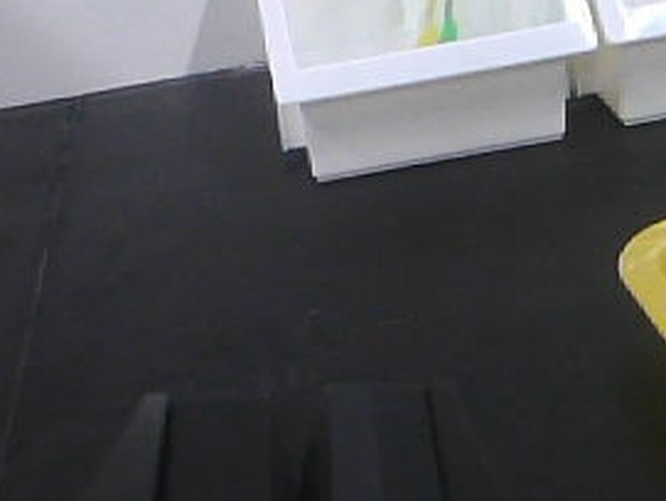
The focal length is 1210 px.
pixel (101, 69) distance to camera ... 30.8 inches
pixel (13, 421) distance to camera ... 18.1 inches
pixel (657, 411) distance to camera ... 16.1 inches
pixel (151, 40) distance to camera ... 30.6 inches
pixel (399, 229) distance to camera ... 21.7 inches
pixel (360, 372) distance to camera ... 17.9 inches
